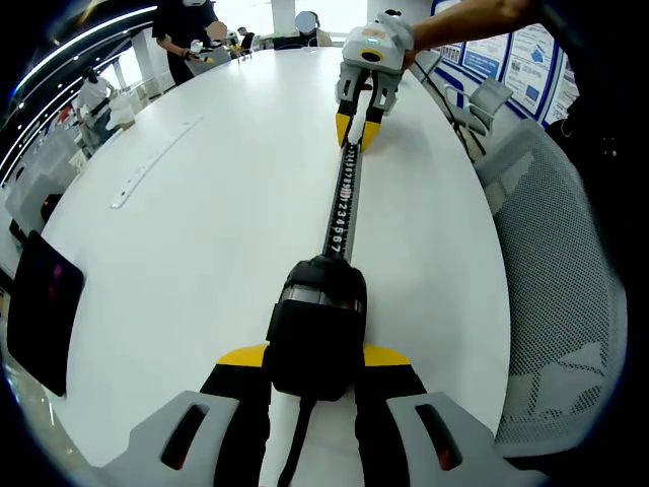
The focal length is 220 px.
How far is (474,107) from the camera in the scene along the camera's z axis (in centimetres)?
129.8

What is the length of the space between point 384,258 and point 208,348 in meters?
0.191

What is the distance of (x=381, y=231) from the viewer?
0.729 ft

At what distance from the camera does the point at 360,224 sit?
0.744 ft

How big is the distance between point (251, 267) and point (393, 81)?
0.301 metres

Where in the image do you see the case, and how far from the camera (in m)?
(316,309), 0.094 m

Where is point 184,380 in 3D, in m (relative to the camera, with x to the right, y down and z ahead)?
(-0.127, 0.126, 0.143)

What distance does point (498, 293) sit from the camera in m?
0.182

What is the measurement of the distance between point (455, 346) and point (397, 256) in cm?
11.2

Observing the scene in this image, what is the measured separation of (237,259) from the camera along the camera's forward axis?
0.676 ft

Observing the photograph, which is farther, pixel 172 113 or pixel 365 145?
pixel 172 113

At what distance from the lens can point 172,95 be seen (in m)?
0.623

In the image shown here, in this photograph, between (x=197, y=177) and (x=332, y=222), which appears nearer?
(x=332, y=222)

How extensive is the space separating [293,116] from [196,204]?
10.18 inches

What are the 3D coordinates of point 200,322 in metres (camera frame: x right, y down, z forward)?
(-0.113, 0.071, 0.173)

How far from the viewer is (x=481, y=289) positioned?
187 millimetres

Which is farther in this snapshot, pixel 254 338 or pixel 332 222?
pixel 332 222

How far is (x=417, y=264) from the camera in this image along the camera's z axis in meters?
0.203
